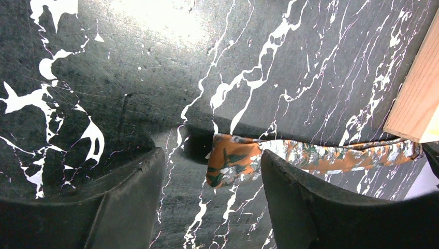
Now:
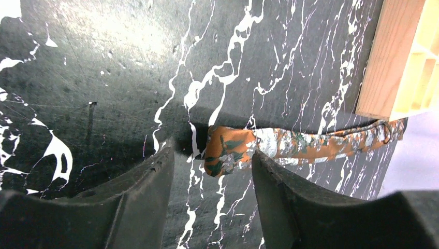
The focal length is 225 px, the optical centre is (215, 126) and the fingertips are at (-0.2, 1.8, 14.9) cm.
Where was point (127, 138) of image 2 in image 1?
[154, 130]
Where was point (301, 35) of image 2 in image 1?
[337, 45]
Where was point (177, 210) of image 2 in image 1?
[190, 201]
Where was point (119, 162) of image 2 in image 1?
[144, 151]
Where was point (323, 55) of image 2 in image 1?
[357, 67]
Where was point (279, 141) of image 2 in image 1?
[289, 152]
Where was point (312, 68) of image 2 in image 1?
[343, 80]
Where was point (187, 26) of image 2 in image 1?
[223, 29]
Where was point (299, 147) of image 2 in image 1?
[310, 159]
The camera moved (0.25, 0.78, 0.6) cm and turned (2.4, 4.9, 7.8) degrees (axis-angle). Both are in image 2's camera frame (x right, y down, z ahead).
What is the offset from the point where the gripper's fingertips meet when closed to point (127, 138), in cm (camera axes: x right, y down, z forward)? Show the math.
Match in image 1: (154, 130)
Lens distortion: small
Corrected for the turn = (154, 130) rotated by (-2.4, -4.9, -7.8) degrees = (134, 149)
Shift in y = 149 - 138 = 11 px
Pixels from centre = 149 - 126 = 23 px
Depth = (focal length * move down - pixels from centre * move ahead) / shift = (225 * 0.78 - 23 * 0.6) / 11 = (175.5 - 13.8) / 11 = 161.7 / 11 = 14.7 cm
Right of the camera = (x - centre x) * depth / focal length = (127 - 215) * 14.7 / 225 = -5.7 cm
Down from the camera = (y - centre y) * depth / focal length = (138 - 126) * 14.7 / 225 = 0.8 cm
Offset = (right, down, depth) - fingertips = (-5.7, 0.8, 14.7) - (-0.2, 1.8, 14.9) = (-5.5, -1.0, -0.2) cm
Between the fingers? no
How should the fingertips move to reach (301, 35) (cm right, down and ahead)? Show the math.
Match in image 1: (337, 45)
Lens distortion: small
Corrected for the turn = (337, 45) rotated by (-2.4, -4.9, -7.8) degrees = (301, 45)
Shift in y = 45 - 35 = 10 px
Pixels from centre = 45 - 126 = -81 px
Depth = (focal length * move down - pixels from centre * move ahead) / shift = (225 * 0.78 - (-81) * 0.6) / 10 = (175.5 - (-48.6)) / 10 = 224.1 / 10 = 22.4 cm
Right of the camera = (x - centre x) * depth / focal length = (301 - 215) * 22.4 / 225 = 8.6 cm
Down from the camera = (y - centre y) * depth / focal length = (35 - 126) * 22.4 / 225 = -9.1 cm
Offset = (right, down, depth) - fingertips = (8.6, -9.1, 22.4) - (-0.2, 1.8, 14.9) = (8.8, -10.9, 7.5) cm
Between the fingers? no
